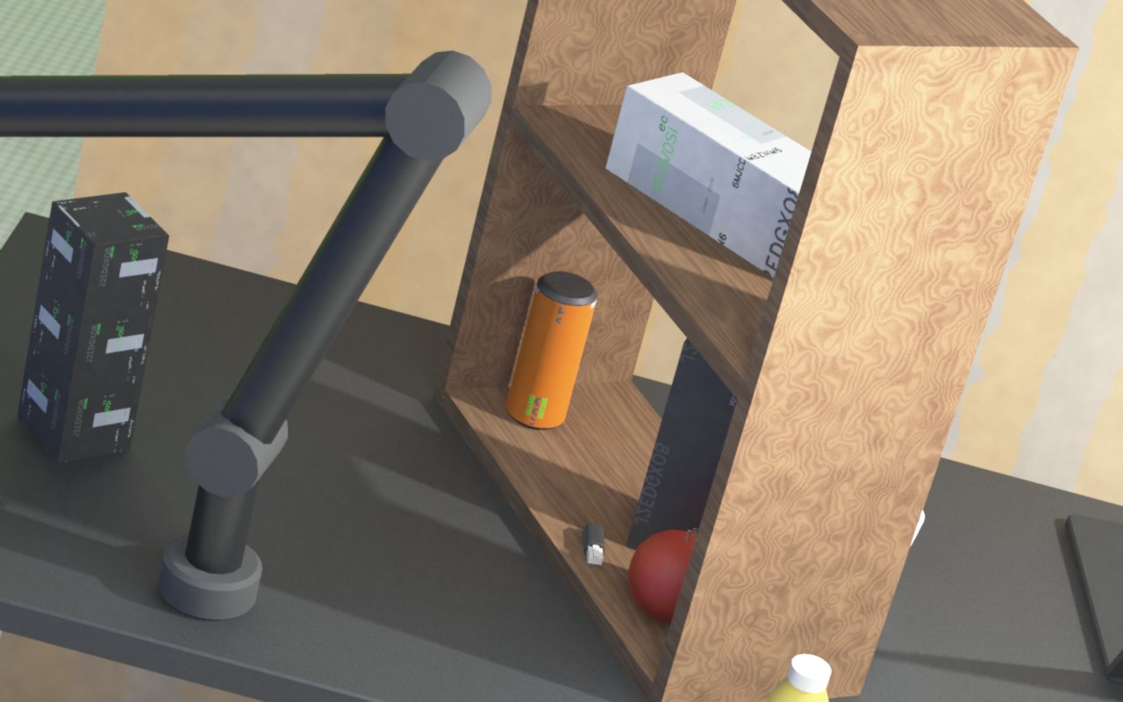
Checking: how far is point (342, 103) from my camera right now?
roughly 7.1 feet
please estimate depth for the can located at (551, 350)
roughly 8.7 feet
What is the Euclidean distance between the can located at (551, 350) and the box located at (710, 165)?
roughly 0.9 feet
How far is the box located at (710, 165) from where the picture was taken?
roughly 8.0 feet
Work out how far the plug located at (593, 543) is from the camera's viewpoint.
roughly 8.3 feet
